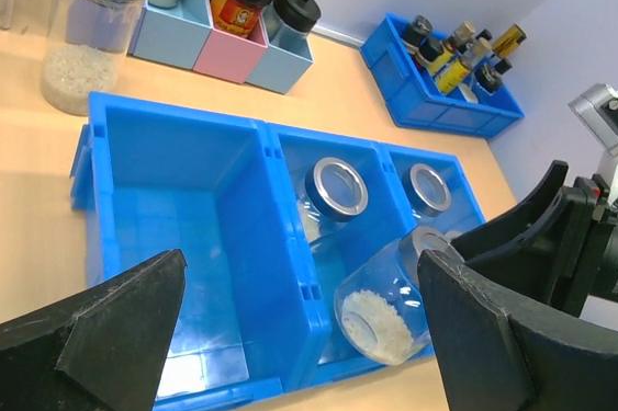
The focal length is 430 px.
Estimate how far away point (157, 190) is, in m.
0.43
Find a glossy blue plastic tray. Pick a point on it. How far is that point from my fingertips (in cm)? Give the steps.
Where the fingertips would meet: at (301, 258), depth: about 14.9 cm
Glossy blue plastic tray: at (197, 182), depth: about 44.1 cm
Ahead = object depth - fingertip depth = 44.1 - 14.9 = 29.2 cm
Right of the fingertips: about -11.9 cm
Down from the fingertips: about -4.6 cm
Total distance = sqrt(ahead^2 + right^2 + down^2) = sqrt(29.2^2 + (-11.9)^2 + (-4.6)^2) = 31.9 cm
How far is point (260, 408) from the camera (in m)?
0.39
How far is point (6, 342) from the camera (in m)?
0.07
